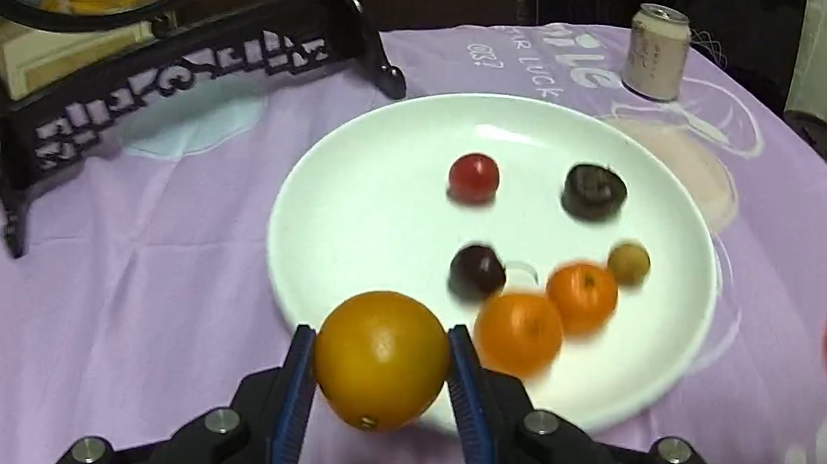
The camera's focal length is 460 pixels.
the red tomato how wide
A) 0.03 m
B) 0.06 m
A
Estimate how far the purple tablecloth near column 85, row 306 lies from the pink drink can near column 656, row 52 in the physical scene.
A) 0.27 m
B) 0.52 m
B
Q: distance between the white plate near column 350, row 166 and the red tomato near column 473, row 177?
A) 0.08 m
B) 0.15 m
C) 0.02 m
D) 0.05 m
A
